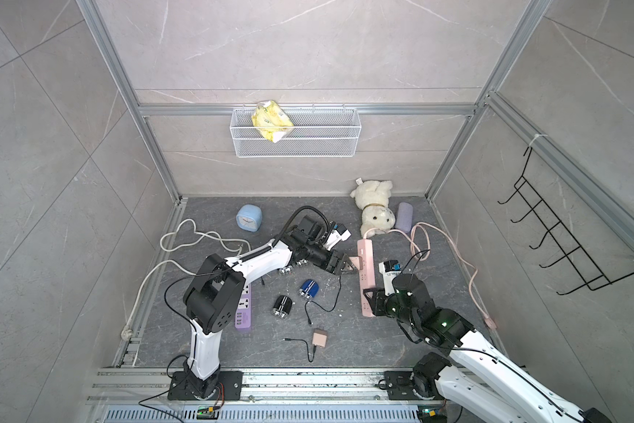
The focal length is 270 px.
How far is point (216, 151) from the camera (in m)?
1.091
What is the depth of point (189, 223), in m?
1.130
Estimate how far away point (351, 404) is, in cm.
72.6
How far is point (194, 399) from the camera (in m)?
0.730
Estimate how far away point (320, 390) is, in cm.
74.7
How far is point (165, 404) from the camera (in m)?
0.719
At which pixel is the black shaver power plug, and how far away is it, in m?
(282, 306), 0.873 m
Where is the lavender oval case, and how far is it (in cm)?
(404, 214), 112.5 cm
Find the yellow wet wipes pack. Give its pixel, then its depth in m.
(269, 118), 0.879 m
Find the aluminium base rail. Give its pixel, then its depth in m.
(111, 397), 0.741 m
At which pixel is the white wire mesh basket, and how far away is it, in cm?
(314, 133), 90.8 cm
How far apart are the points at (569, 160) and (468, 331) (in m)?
0.498
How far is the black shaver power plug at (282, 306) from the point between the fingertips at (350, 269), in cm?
25.4
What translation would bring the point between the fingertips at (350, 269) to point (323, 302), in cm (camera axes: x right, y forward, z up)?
-7.3, 9.2, -12.8
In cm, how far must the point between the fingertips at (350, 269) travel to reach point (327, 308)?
17.7
